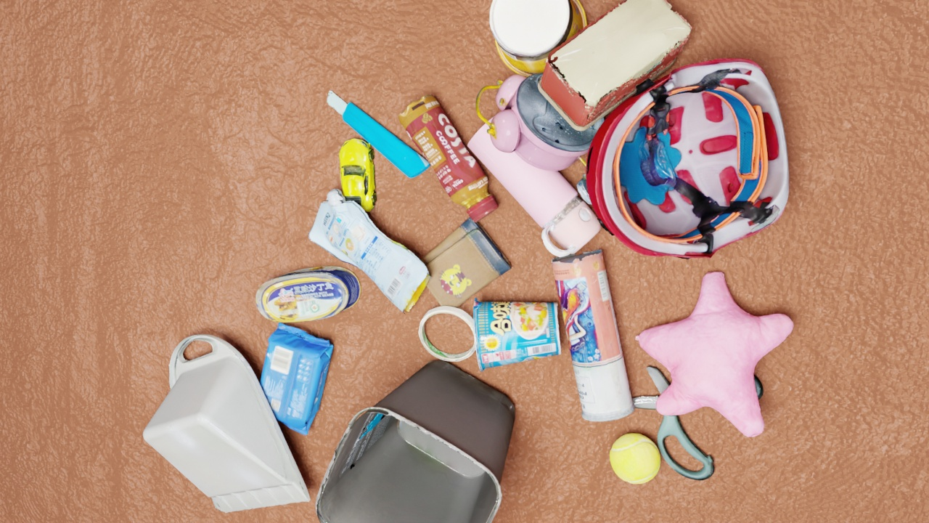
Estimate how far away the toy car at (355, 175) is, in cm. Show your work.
Edges: (361, 138), (365, 211)
Physical size ~ 10.2 cm
Size in pixels = sqrt((365 - 361)**2 + (211 - 138)**2) = 73 px
Focal length ~ 670 px
Depth = focal length * physical size / size in pixels = 670 * 10.2 / 73 = 93.6 cm
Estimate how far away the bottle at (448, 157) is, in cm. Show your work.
Edges: (412, 101), (486, 214)
Physical size ~ 18.0 cm
Size in pixels = sqrt((486 - 412)**2 + (214 - 101)**2) = 135 px
Depth = focal length * physical size / size in pixels = 670 * 18.0 / 135 = 89.3 cm
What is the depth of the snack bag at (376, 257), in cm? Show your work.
Edges: (318, 209), (422, 291)
Physical size ~ 18.5 cm
Size in pixels = sqrt((422 - 318)**2 + (291 - 209)**2) = 132 px
Depth = focal length * physical size / size in pixels = 670 * 18.5 / 132 = 93.9 cm
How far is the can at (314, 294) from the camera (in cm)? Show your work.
Edges: (255, 302), (359, 287)
Physical size ~ 15.3 cm
Size in pixels = sqrt((359 - 255)**2 + (302 - 287)**2) = 105 px
Depth = focal length * physical size / size in pixels = 670 * 15.3 / 105 = 97.6 cm
